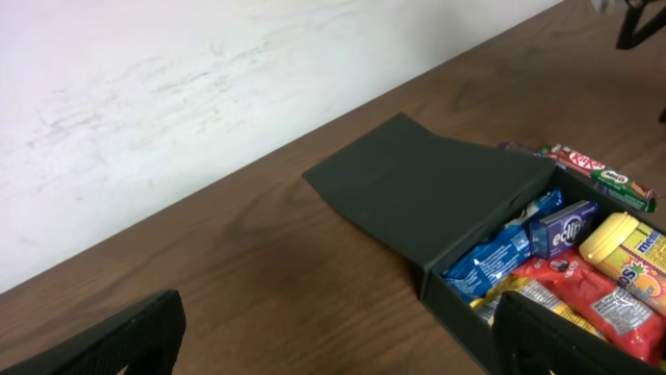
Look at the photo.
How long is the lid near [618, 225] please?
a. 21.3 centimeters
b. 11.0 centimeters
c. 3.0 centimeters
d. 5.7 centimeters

d. 5.7 centimeters

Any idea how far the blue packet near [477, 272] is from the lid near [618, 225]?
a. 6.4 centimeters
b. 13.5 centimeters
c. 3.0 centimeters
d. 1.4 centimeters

b. 13.5 centimeters

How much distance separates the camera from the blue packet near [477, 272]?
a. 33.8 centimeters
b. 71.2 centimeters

a. 33.8 centimeters

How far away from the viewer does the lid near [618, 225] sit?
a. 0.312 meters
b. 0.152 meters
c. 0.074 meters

a. 0.312 meters

